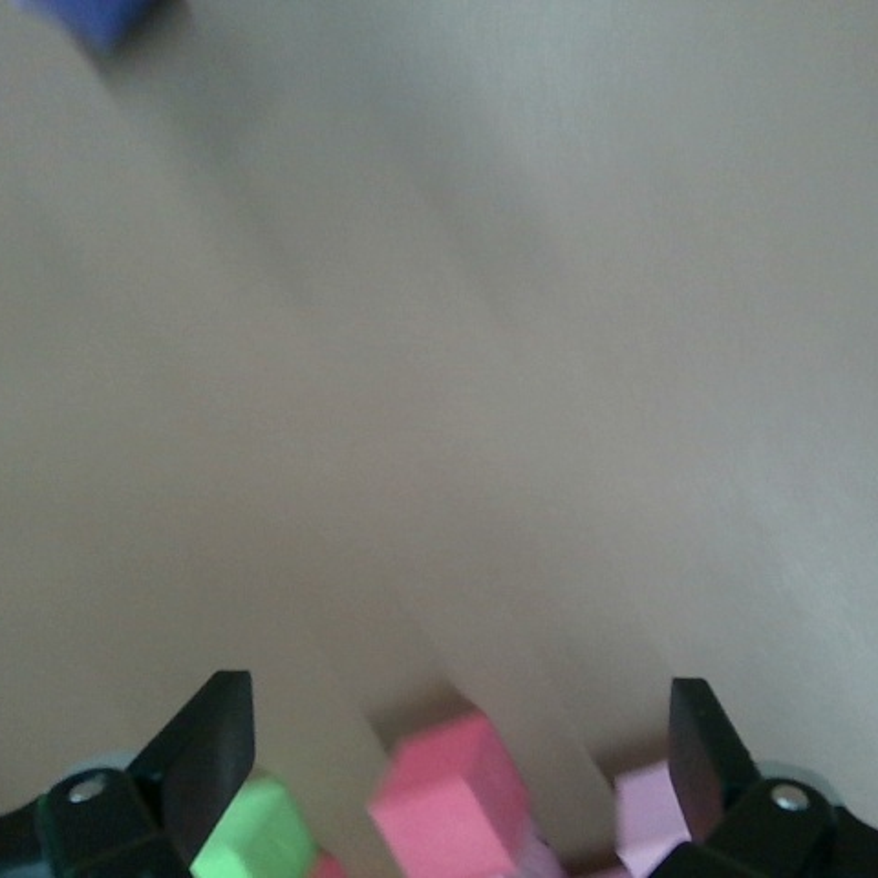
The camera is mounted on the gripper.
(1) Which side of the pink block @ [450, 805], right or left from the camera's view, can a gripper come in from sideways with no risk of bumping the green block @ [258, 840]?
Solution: right
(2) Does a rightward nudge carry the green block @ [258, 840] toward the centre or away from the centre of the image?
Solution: toward the centre
